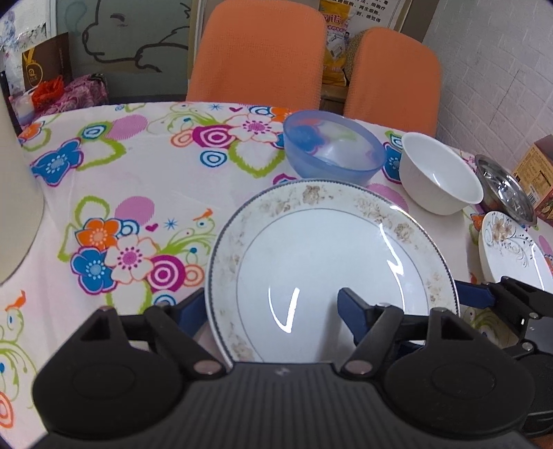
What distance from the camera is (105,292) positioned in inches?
5.59

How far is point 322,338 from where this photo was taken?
151 mm

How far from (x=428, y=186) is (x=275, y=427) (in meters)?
0.25

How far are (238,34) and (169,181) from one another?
600 millimetres

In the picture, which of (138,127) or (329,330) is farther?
(138,127)

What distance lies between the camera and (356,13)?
837 mm

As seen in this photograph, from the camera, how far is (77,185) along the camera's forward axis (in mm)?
187

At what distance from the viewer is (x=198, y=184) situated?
0.22m

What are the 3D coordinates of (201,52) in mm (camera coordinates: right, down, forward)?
(-237, -501, 573)

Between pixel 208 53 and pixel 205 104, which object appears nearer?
pixel 205 104

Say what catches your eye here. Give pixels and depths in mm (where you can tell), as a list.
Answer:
- steel bowl (505, 193): 306 mm
- large white plate (328, 242): 187 mm
- cardboard box (536, 173)
- white bowl (439, 176): 286 mm
- clear blue bowl (334, 152)
- flowered tablecloth (138, 193): 198 mm

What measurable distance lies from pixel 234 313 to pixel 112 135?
0.26 metres

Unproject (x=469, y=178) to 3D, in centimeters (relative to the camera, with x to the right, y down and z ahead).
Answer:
(22.6, -6.3, 25.4)

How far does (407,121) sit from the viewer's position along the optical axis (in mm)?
782

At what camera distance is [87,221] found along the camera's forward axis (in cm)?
17.0

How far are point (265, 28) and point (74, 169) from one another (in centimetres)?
62.3

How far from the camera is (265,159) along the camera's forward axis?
0.25 meters

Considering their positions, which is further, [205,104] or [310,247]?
[205,104]
